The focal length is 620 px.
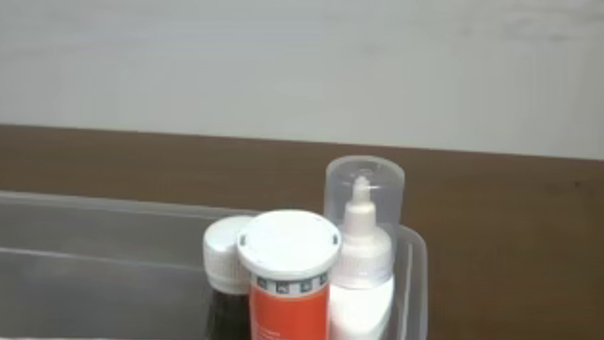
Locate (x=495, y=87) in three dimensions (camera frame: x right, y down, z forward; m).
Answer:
(0.183, -0.077, 0.591)

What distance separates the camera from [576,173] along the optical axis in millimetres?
568

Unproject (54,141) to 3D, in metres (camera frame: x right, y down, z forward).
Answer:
(-0.257, -0.029, 0.659)

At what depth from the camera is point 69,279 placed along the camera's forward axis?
1.115ft

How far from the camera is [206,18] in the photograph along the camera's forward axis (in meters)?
0.617

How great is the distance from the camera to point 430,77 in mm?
600

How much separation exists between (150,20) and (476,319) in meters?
0.430

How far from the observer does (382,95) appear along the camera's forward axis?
61.6cm

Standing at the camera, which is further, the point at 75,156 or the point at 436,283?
the point at 75,156

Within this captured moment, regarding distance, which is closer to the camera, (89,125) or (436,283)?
(436,283)

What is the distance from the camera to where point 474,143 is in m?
0.617

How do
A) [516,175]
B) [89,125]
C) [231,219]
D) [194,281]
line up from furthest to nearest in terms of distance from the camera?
[89,125] > [516,175] > [194,281] > [231,219]

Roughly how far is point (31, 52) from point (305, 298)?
57.0 cm

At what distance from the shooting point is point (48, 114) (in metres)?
0.692

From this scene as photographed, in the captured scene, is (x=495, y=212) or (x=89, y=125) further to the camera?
(x=89, y=125)

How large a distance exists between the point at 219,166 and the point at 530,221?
0.934ft

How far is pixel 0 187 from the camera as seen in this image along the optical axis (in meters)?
0.567

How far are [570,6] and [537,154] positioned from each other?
0.459 feet

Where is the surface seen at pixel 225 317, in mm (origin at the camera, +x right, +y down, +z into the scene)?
(-31, 60, 249)

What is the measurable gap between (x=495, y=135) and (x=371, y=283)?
1.352 feet

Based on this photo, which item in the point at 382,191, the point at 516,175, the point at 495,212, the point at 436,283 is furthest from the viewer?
the point at 516,175

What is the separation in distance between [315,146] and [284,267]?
447 millimetres

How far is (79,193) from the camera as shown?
1.811 ft
